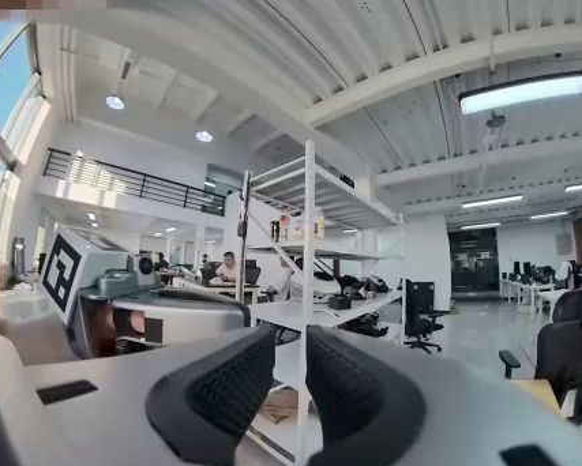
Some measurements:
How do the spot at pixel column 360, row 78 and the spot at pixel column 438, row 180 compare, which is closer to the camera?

the spot at pixel column 360, row 78

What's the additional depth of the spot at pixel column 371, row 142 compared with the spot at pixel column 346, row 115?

0.46 m

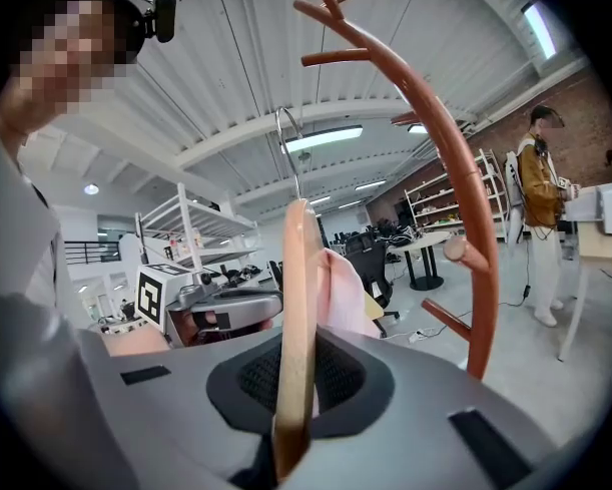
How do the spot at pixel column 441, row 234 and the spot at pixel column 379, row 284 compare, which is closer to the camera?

the spot at pixel column 379, row 284

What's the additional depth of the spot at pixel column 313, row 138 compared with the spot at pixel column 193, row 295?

1.68 m

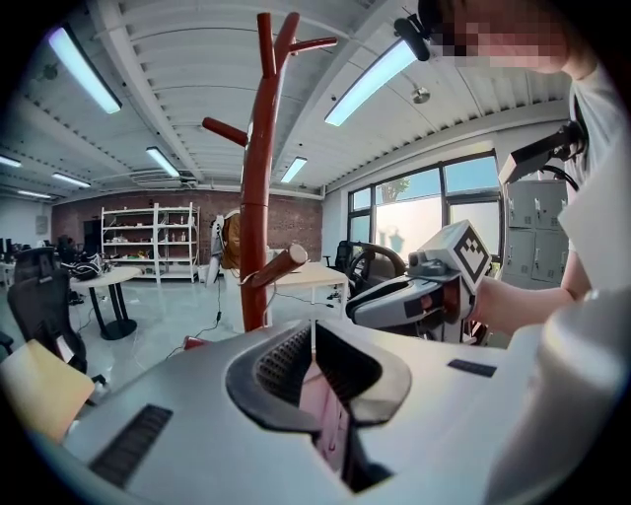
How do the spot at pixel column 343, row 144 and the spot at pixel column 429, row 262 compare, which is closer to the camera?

the spot at pixel column 429, row 262

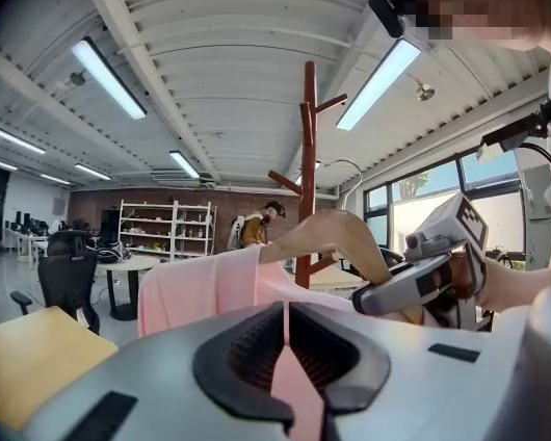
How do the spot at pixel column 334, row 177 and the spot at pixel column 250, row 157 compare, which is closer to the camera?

the spot at pixel column 250, row 157

